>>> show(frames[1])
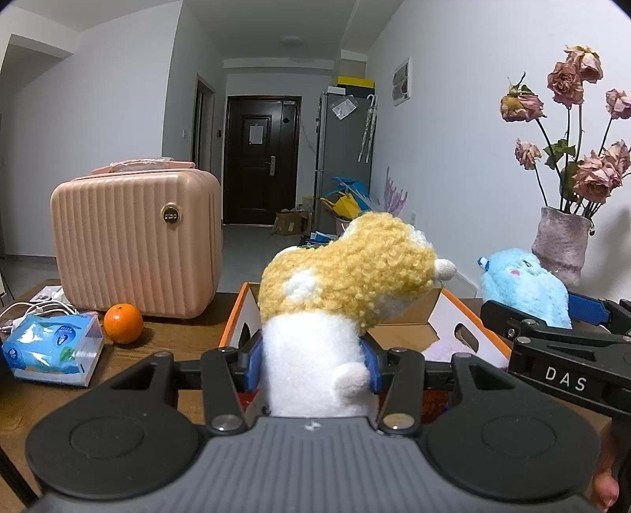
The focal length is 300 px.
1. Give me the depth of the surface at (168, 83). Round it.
2.1 m.
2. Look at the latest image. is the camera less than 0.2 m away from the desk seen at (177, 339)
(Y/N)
N.
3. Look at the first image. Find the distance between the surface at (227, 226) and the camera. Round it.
4.5 m.
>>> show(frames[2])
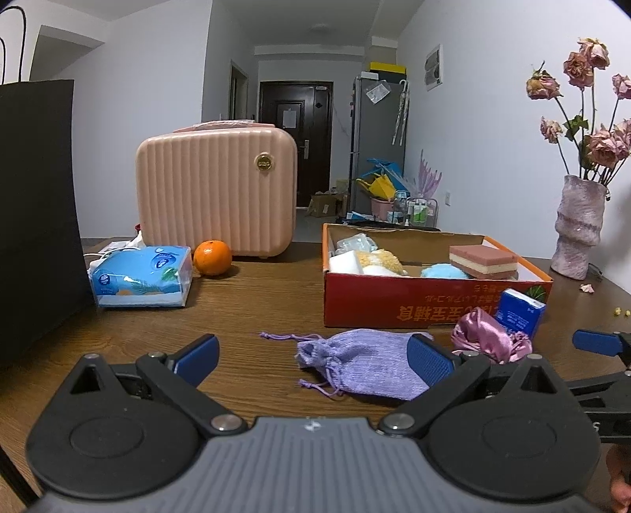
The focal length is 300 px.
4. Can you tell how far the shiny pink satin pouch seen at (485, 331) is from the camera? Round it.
0.2 m.
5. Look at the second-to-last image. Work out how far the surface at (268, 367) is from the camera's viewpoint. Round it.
0.1 m.
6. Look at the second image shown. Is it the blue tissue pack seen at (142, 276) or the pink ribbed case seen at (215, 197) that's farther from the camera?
The pink ribbed case.
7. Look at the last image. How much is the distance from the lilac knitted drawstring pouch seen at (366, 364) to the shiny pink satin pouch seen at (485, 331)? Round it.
0.1 m.
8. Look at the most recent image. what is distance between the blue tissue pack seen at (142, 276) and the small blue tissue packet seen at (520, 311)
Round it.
0.5 m.
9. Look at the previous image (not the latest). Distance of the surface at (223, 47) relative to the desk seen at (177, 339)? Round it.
4.3 m.
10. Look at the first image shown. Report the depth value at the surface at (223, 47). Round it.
3.2 m.
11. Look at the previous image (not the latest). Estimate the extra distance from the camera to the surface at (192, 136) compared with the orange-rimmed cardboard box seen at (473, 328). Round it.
2.6 m.
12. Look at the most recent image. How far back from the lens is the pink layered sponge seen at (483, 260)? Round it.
0.4 m.
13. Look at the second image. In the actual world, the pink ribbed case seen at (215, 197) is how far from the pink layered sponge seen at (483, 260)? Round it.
0.4 m.
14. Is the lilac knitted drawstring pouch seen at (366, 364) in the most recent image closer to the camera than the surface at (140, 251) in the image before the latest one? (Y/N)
Y.
